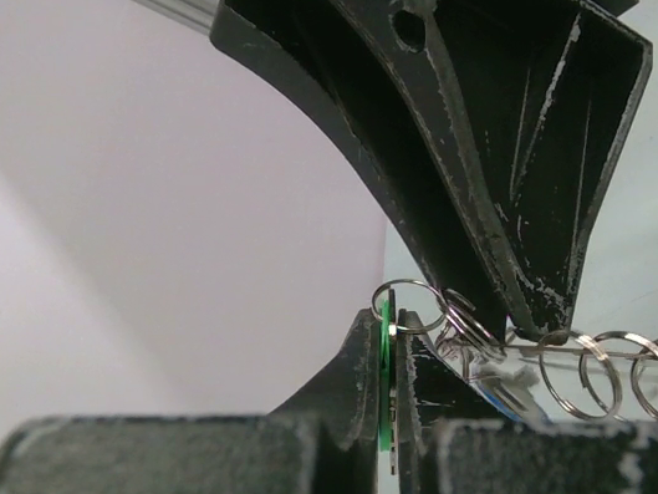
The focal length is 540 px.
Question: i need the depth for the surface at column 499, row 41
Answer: The distance from the camera to the surface at column 499, row 41 comes out to 13.0 centimetres.

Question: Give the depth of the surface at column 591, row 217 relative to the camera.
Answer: The surface at column 591, row 217 has a depth from the camera of 12.9 centimetres.

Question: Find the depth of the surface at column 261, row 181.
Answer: In camera coordinates, the surface at column 261, row 181 has a depth of 79.9 centimetres.

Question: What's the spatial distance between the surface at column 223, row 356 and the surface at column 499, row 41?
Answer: A straight line from the surface at column 223, row 356 to the surface at column 499, row 41 would be 61.2 centimetres long.

